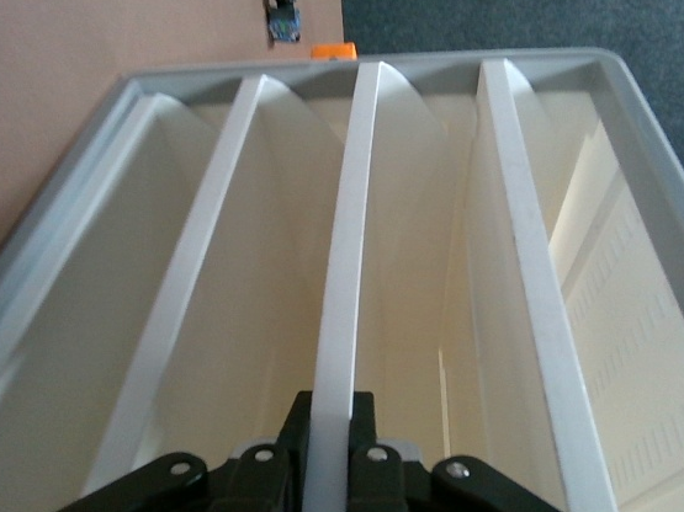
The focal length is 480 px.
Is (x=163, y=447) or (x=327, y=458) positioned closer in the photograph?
(x=327, y=458)

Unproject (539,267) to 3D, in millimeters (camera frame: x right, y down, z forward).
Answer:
(70, 4, 166)

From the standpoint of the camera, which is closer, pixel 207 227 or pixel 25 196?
pixel 207 227

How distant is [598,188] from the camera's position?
273 mm

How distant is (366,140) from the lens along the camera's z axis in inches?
8.88

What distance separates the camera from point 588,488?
4.74 inches

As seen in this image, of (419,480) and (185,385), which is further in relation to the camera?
(185,385)

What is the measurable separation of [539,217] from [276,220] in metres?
0.184

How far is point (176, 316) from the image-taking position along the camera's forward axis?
0.576 feet

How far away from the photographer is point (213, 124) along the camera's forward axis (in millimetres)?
307

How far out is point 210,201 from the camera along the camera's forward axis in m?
0.214

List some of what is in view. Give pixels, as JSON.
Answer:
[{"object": "orange block", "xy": [332, 48]}]

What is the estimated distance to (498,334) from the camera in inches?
8.05

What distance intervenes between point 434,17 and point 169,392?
6.016ft

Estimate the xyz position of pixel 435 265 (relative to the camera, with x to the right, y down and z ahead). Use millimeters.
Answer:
(77, 8, 387)

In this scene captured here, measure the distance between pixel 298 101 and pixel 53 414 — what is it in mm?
203

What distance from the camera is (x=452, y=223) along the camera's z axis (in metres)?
0.349

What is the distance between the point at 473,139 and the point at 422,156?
0.035 metres
